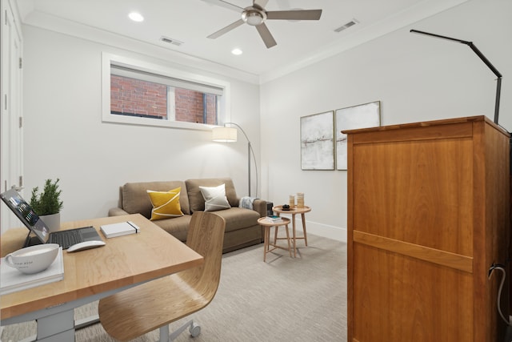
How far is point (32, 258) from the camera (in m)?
0.83
